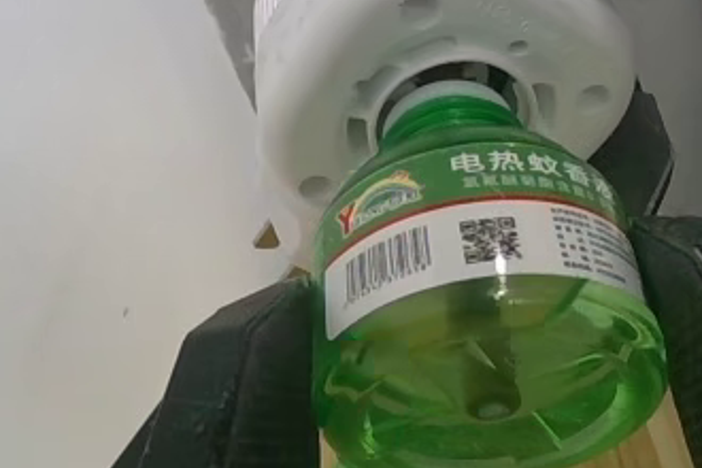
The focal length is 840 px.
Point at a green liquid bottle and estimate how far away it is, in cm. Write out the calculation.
Location: (490, 343)
Endpoints: (318, 282), (639, 282)
Size in pixels = 639 - 318 = 321 px
Physical size ≈ 3.6 cm
Depth = focal length * physical size / size in pixels = 840 * 3.6 / 321 = 9.4 cm
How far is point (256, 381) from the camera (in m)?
0.077
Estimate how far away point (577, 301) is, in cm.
8.8
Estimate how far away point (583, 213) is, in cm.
9.4
